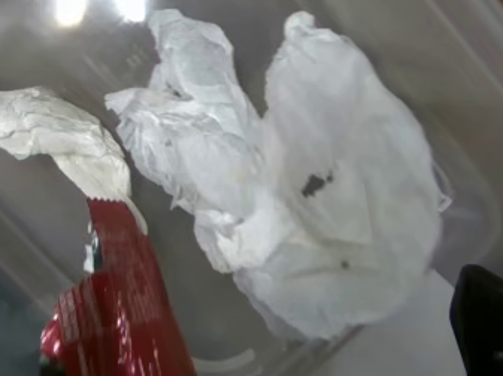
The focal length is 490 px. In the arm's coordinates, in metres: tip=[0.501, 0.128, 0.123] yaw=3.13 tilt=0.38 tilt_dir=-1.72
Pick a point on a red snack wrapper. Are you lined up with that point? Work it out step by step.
Red snack wrapper: pixel (112, 343)
Going straight down, the gripper lands at: (205, 185)
Error right in the image ~ -0.031 m
Error up in the image ~ -0.041 m
Image right, in the arm's axes = (cos(yaw), sin(yaw)) = (cos(3.13), sin(3.13)) = (-1.000, 0.012)
Image up, in the arm's axes = (-sin(yaw), cos(yaw)) = (-0.012, -1.000)
Move = error right * image right + error up * image up = -0.031 * (-1.000, 0.012) + (-0.041) * (-0.012, -1.000) = (0.031, 0.041) m
Goal = tip + move = (0.501, 0.128) + (0.031, 0.041) = (0.532, 0.169) m
Distance to move = sqrt(0.031**2 + 0.041**2) = 0.051 m
Lined up (within 0.02 m)? 0.051 >= 0.02, so no
